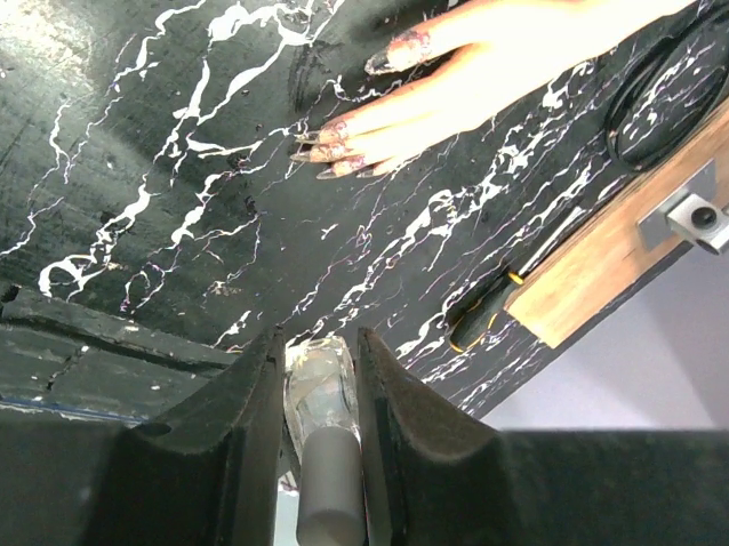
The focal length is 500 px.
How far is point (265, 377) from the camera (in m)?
0.100
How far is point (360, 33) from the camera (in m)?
0.266
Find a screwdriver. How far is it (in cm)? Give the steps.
Pixel: (475, 322)
Edges: (452, 348), (569, 208)
Size in pixels = √((569 - 452)² + (348 - 208)²) = 182 px
Real size ≈ 18.7 cm
Distance = focal length × real size / size in pixels = 500 × 18.7 / 182 = 51.4 cm
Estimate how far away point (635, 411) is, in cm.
70.6
